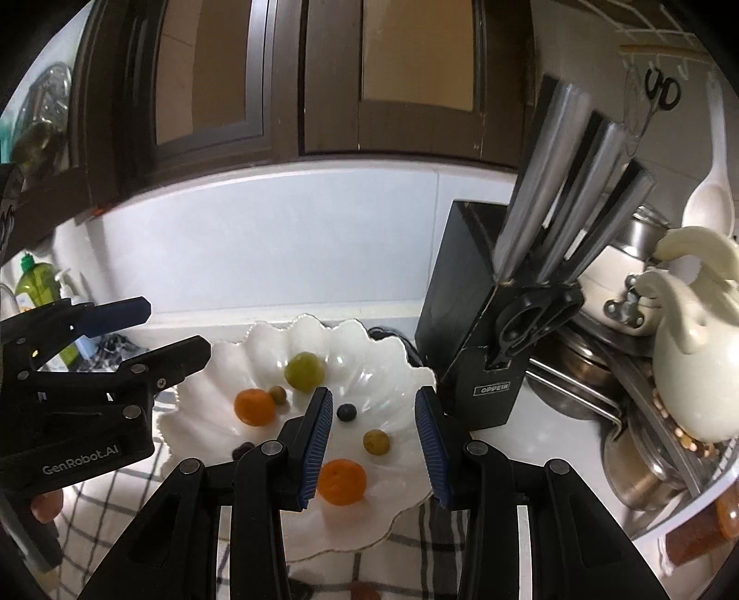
Q1. Need to know how much deeper the point at 261,231 is than the point at 498,463. (Unit: inches)
A1. 10.4

Q2. how far away is the point at 400,164 from the point at 193,250
(Unit: inches)
A2. 12.0

Q3. Does the point at 461,342 fall at a range of less than 6 inches from the camera? (Y/N)
A3. N.

Q4. Is the point at 249,163 nearer than 20 inches to the camera or not? (Y/N)
A4. Y.

Q5. How far back from the lens is the point at 400,164? (Unit: inches)
A5. 13.2

Q6. Depth reading at the point at 271,383? (Unit: inches)
A6. 13.2

Q7. What's the z-distance of the point at 193,250 from the camera? (Unit: inches)
A7. 13.0

